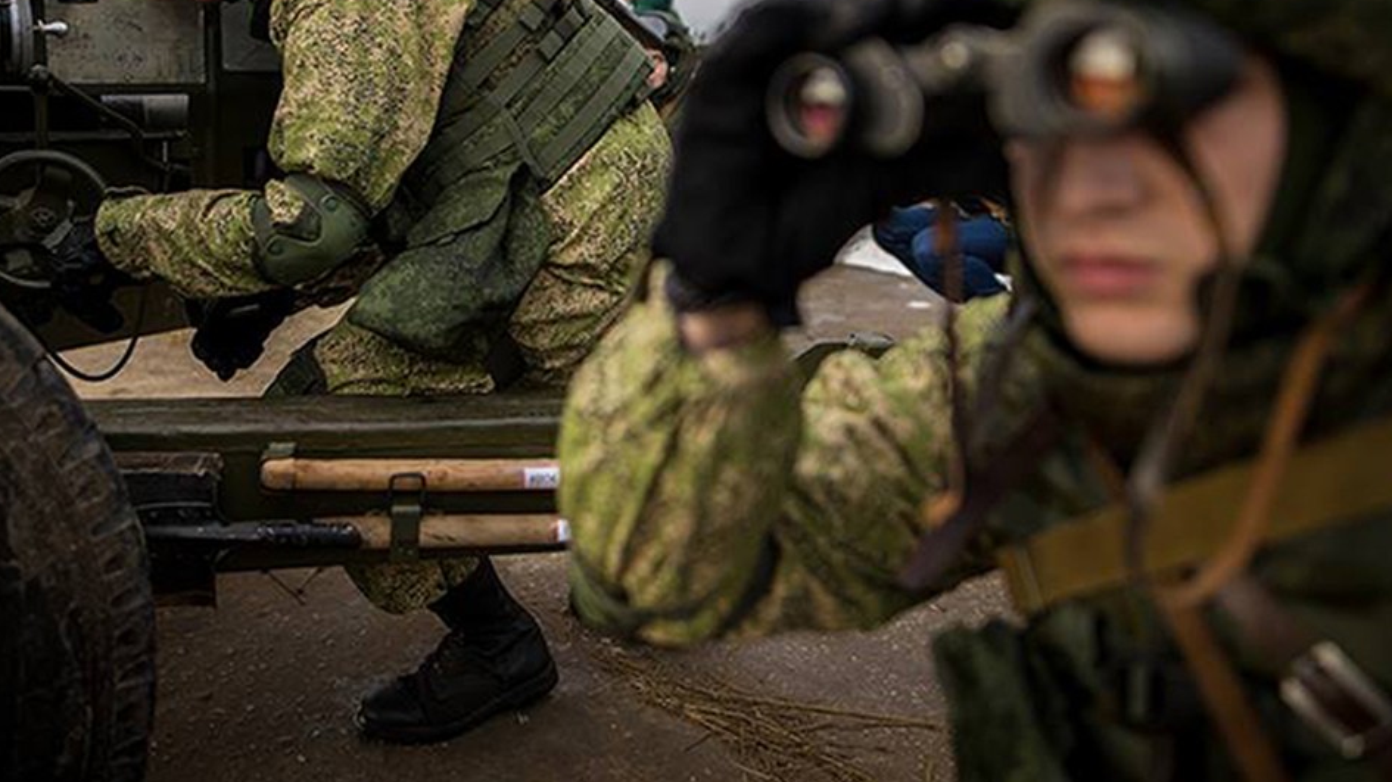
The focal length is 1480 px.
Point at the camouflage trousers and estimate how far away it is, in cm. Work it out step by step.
Pixel: (535, 324)
Endpoints: (348, 572), (663, 139)
Size in pixels = √((663 − 348)² + (572 − 139)²) = 535 px
Real size ≈ 62.4 cm
Depth = focal length × real size / size in pixels = 1480 × 62.4 / 535 = 172.6 cm
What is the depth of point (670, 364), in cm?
94.8
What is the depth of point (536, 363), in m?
1.768
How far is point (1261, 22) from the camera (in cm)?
80.5
